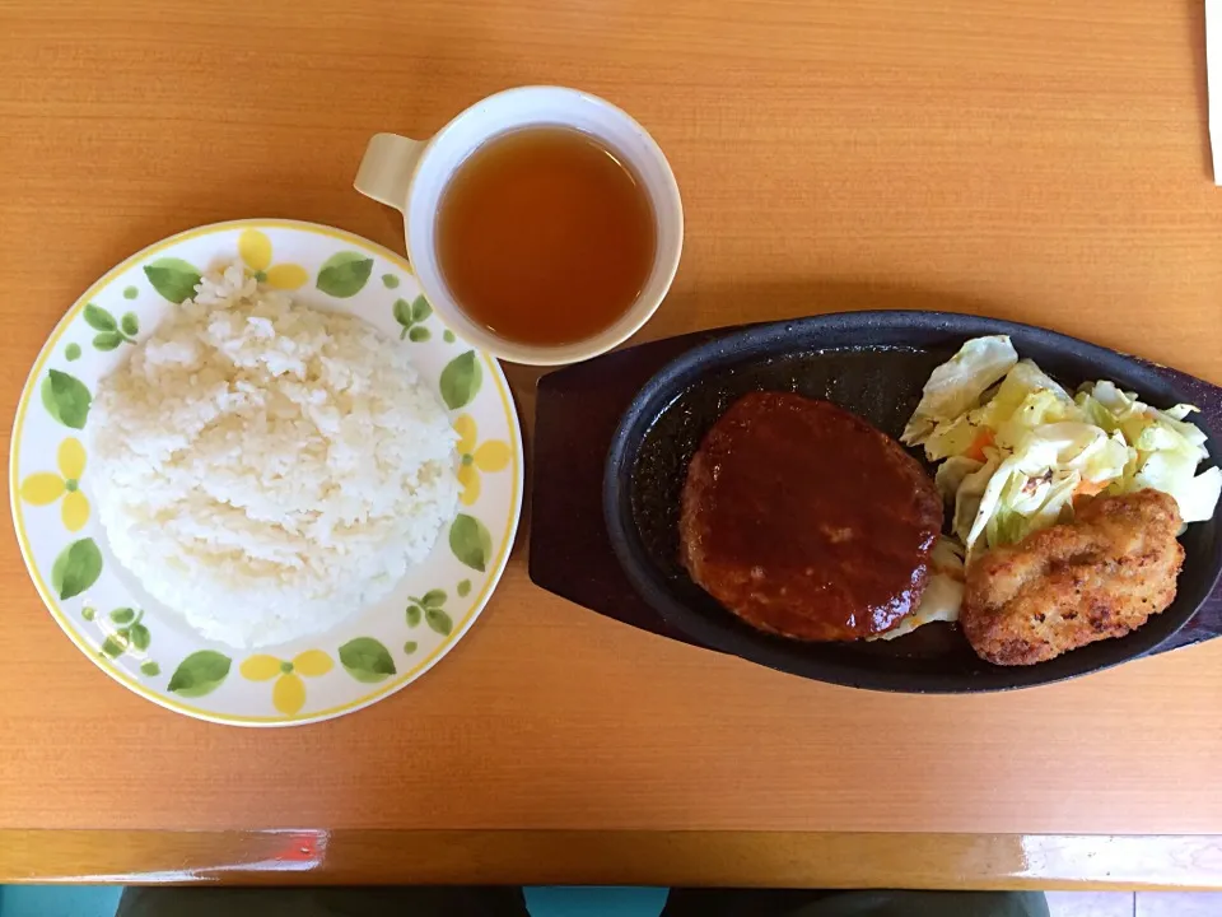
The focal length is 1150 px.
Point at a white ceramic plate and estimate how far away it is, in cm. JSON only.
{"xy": [158, 629], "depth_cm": 50.0}
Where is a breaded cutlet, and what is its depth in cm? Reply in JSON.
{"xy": [1074, 580], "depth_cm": 48.0}
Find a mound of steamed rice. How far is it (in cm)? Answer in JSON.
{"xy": [267, 464], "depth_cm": 49.8}
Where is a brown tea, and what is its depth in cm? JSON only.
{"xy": [546, 236], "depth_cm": 47.6}
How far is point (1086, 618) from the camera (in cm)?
48.2
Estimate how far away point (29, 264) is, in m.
0.525
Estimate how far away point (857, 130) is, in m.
0.541
